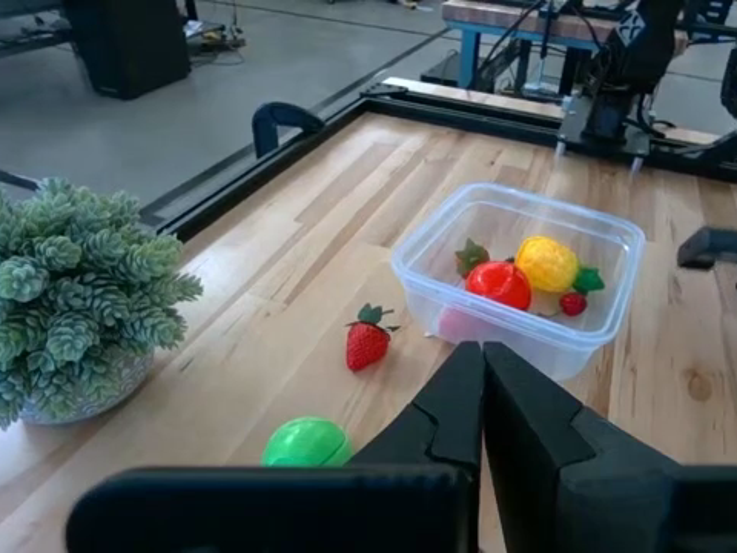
> Starting at the strawberry seen at <367, 344> and applying the offset to the red tomato seen at <496, 281> twice, on which side of the red tomato seen at <496, 281> do you land, left or right?
[a] right
[b] left
a
> If a cloth were dragged sideways across the view toward the left, which would be the final one it met, the strawberry seen at <367, 344> or the red tomato seen at <496, 281>?
[a] the red tomato
[b] the strawberry
b
